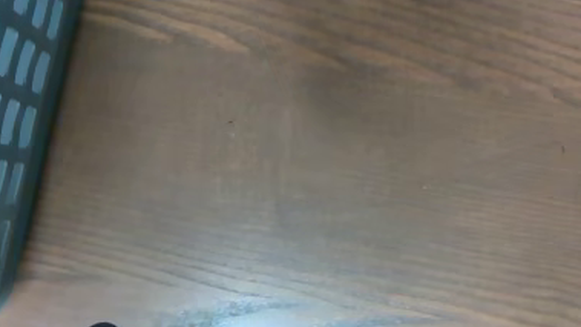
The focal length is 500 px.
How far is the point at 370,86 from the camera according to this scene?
38.7 centimetres

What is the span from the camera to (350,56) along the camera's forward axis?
0.391 m

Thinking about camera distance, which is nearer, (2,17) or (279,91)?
(2,17)

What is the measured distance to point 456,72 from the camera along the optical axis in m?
0.384

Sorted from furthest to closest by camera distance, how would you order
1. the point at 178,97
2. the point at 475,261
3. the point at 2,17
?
the point at 178,97 > the point at 475,261 > the point at 2,17

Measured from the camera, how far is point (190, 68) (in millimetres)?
397

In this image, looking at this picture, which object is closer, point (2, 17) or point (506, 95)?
point (2, 17)

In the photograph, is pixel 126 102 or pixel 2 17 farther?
pixel 126 102

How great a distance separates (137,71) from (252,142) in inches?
4.01

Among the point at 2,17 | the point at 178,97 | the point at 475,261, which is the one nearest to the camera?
the point at 2,17

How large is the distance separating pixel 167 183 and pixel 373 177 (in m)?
0.155

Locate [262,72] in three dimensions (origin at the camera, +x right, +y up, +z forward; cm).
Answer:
(-2.0, 7.0, 39.3)

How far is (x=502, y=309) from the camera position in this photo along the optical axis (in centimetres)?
36.5

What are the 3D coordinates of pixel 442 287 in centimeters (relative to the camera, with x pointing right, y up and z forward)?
(11.7, -9.6, 37.0)

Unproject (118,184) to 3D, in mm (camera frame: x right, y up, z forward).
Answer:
(-126, -16, 392)

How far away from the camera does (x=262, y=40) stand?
0.396 metres

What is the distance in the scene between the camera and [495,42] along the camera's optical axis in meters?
0.385

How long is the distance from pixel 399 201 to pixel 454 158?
5.5cm

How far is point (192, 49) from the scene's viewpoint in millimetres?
398

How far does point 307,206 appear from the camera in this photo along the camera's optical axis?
0.382m

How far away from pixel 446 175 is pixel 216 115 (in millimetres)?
183

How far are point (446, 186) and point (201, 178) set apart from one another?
188 mm

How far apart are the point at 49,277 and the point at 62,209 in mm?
50
